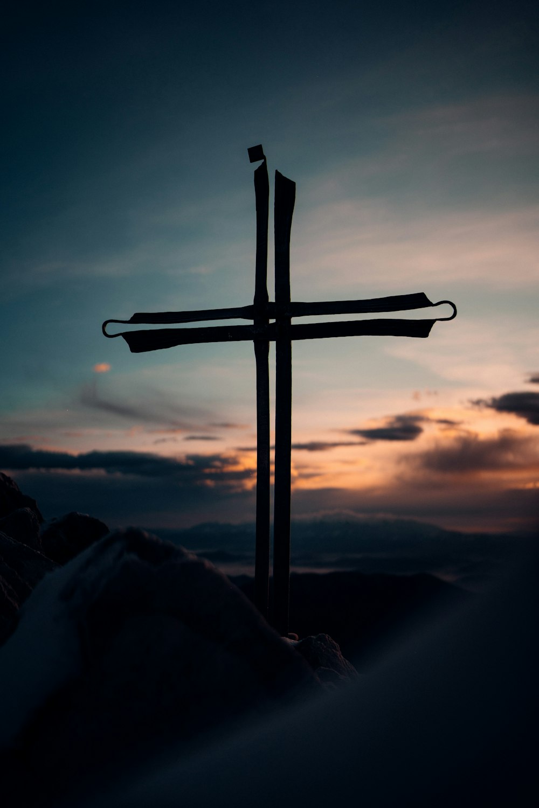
As seen in the photo, which lies farther from the camera: point x=168, y=595 or the horizontal crossbar near x=284, y=311? Reply in plain English.
The horizontal crossbar near x=284, y=311 lies farther out.

What is the distance between the camera and point x=13, y=656? Reply in plain English.
I'd say 2.11 metres.

How far from the camera would you say the silhouetted cross near x=284, y=363 is? Reply in plain English.
Looks like 4.30 metres.

Estimate depth: point x=105, y=681. Reply in plain English.
That's 2.08 metres.

Tell me if point x=78, y=674 is farther away than the vertical post of cross near x=261, y=388.
no

